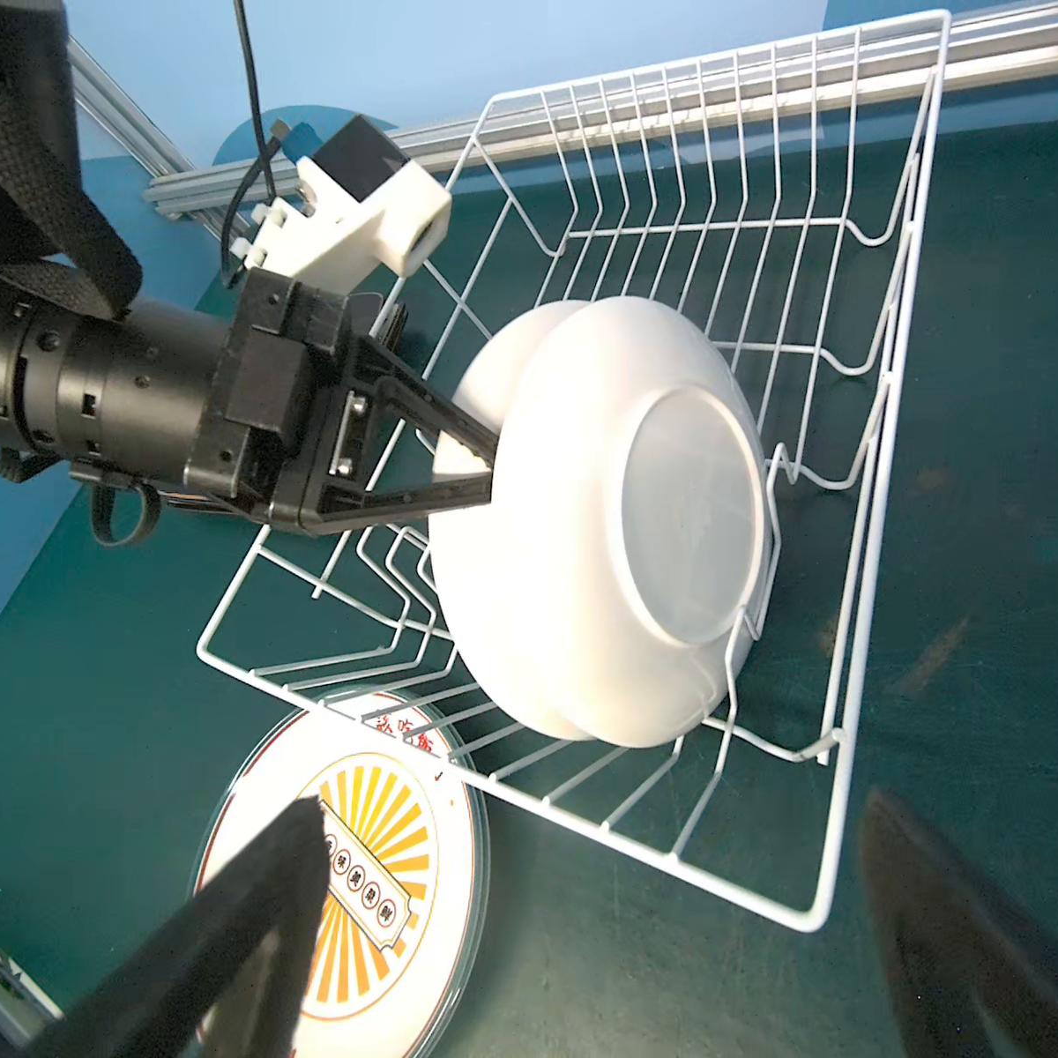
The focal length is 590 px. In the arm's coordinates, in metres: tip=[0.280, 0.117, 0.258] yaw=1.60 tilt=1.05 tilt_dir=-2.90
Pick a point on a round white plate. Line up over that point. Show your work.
Round white plate: at (402, 817)
Where the gripper would land: (747, 850)
Gap right in the picture ≈ -0.199 m
Gap up in the picture ≈ 0.019 m
Picture right, in the arm's axes = (cos(yaw), sin(yaw)) = (cos(1.60), sin(1.60)) = (-0.029, 1.000)
Picture up, in the arm's axes = (-sin(yaw), cos(yaw)) = (-1.000, -0.029)
Move = gap right × picture right + gap up × picture up = -0.199 × (-0.029, 1.000) + 0.019 × (-1.000, -0.029) = (-0.013, -0.200) m
Target = tip + move = (0.280, 0.117) + (-0.013, -0.200) = (0.267, -0.083) m
Length of the move = √((-0.013)² + (-0.200)²) = 0.200 m
Lined up to begin with (within 0.02 m)? 0.200 ≥ 0.02, so no
